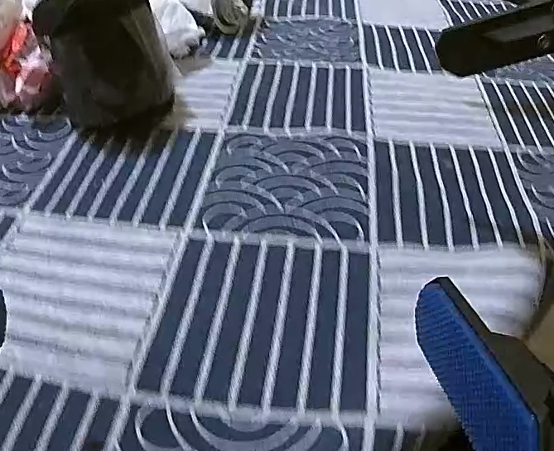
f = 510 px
Could you estimate how far pixel (80, 214) is from the camera (inches)? No need to be exact. Answer in JSON.
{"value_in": 8}
Can you tell me which is farther away, pixel (335, 264) or pixel (505, 2)? Answer in JSON.
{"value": "pixel (505, 2)"}
pixel (520, 217) vs pixel (160, 310), which is further away
Answer in JSON.
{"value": "pixel (520, 217)"}
How far from the camera would you say pixel (385, 230) is (inches)? No need to be exact. Answer in JSON.
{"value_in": 8}
Say whether pixel (152, 275) is located less than 3 inches from the camera that shot this. Answer in JSON.
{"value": false}
